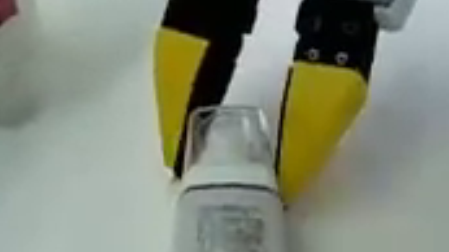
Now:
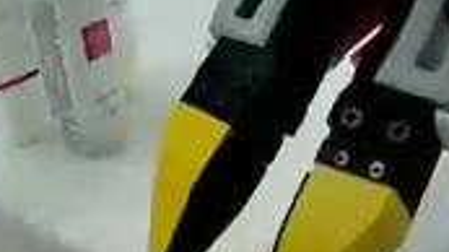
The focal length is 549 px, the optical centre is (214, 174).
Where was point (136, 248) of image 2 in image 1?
[72, 213]
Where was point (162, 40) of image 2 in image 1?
out of view
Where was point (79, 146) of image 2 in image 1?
out of view
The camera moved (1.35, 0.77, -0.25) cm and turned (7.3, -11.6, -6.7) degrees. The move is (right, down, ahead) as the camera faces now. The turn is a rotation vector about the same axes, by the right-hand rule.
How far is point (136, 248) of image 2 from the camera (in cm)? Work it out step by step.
Same point in image 1: (72, 213)
Lens distortion: small
Without the rotation = (72, 213) rotated by (-7.3, 11.6, 6.7) degrees = (177, 272)
Shift in x = 177 − 136 = 41 px
Pixels from centre = 177 − 214 = -37 px
Depth = (focal length × move right − pixels from centre × move ahead) / shift = (549 × 1.35 − (-37) × (-0.25)) / 41 = (741.15 − 9.25) / 41 = 731.9 / 41 = 17.9 cm
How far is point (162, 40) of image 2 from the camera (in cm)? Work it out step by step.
Same point in image 1: out of view, so can't triangulate
Depth by eye ≈ 36.8 cm
